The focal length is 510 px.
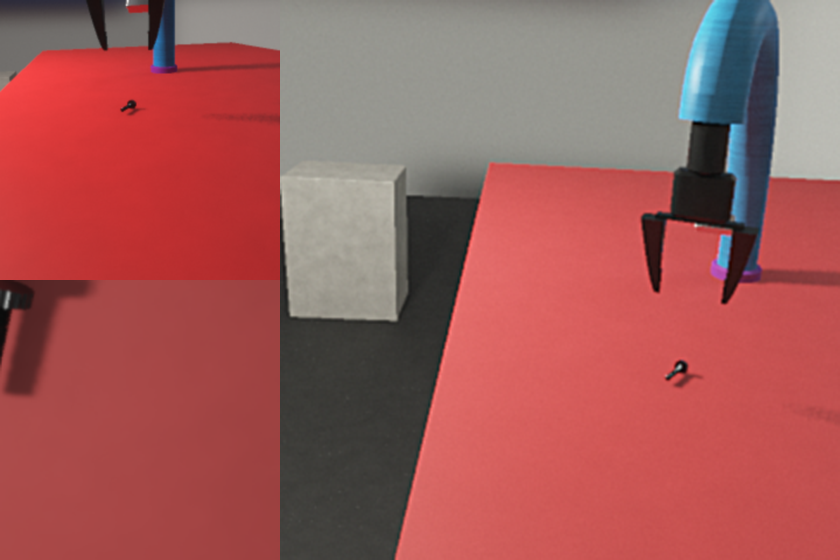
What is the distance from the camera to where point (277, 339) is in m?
0.204

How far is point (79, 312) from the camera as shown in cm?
18.6

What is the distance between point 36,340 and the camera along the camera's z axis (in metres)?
0.187

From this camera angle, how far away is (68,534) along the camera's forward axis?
22.8cm
